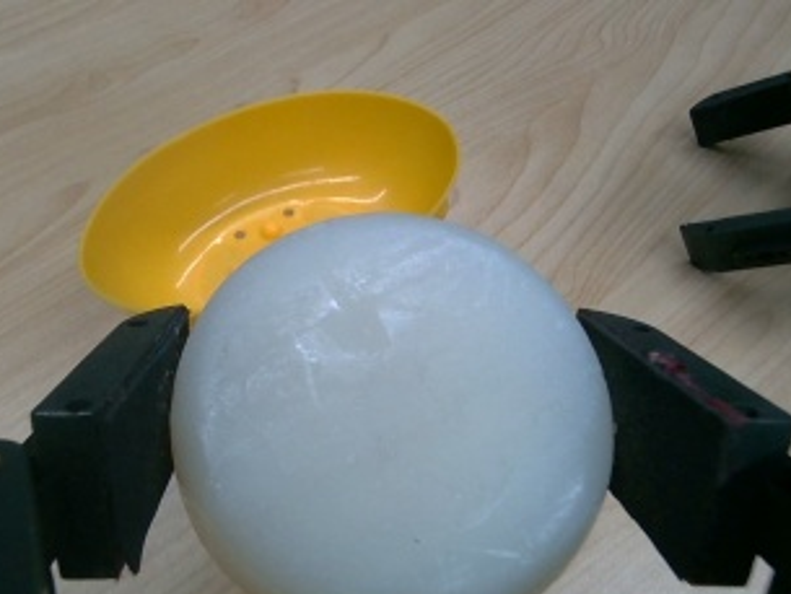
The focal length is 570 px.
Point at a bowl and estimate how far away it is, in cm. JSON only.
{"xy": [276, 188], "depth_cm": 20.7}
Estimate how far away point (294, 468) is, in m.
0.071
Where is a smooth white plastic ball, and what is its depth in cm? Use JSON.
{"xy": [390, 418], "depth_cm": 7.3}
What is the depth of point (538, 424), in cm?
7.4
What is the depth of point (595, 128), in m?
0.278
